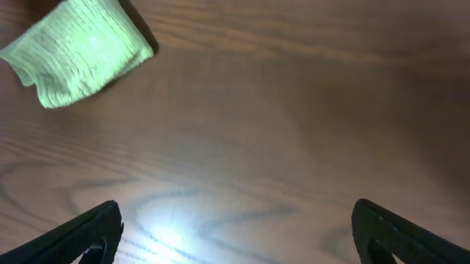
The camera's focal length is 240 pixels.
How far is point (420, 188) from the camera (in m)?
0.26
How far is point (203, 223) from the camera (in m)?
0.28
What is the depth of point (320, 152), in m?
0.28
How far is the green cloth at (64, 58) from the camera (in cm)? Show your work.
True size ≈ 16.8 cm
Edge pixels: (28, 85), (126, 14)
Size in the image = sqrt((126 - 28)^2 + (85 - 14)^2) = 121 px
Depth = focal length * true size / size in the image = 240 * 16.8 / 121 = 33.3 cm
